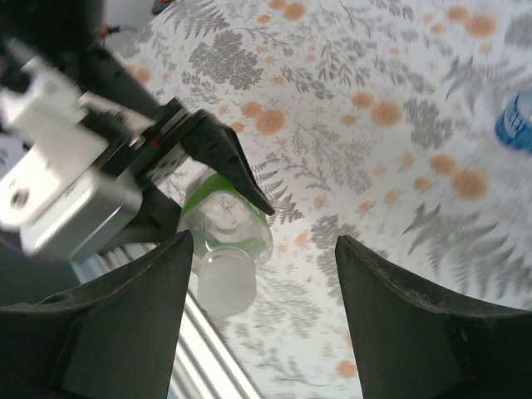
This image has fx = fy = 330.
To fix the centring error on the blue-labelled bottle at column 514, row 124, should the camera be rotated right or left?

right

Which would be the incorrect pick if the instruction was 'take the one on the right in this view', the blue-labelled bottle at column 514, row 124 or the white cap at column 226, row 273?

the white cap

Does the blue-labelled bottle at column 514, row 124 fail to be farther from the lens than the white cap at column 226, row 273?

no

